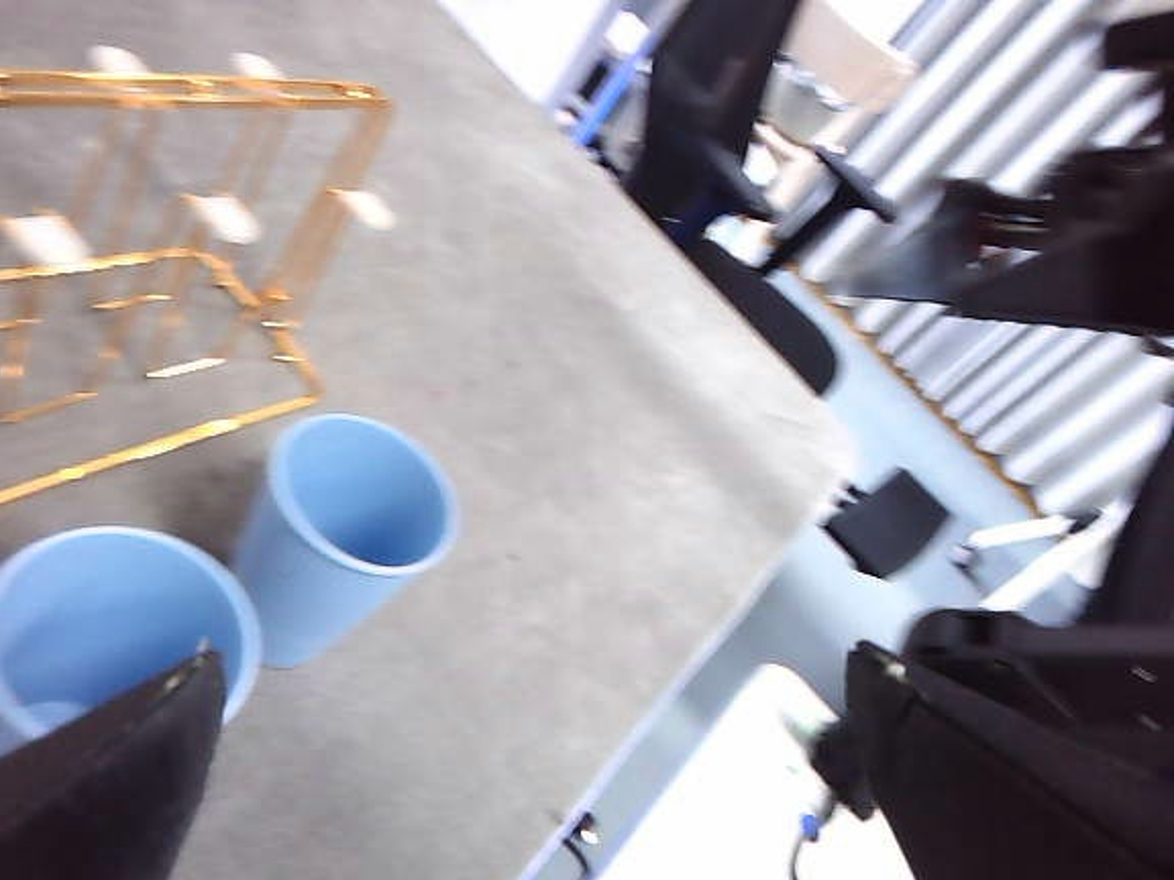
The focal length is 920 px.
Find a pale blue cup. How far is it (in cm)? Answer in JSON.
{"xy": [351, 514], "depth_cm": 44.4}
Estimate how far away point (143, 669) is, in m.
0.364
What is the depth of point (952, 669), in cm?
50.4
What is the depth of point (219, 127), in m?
0.676
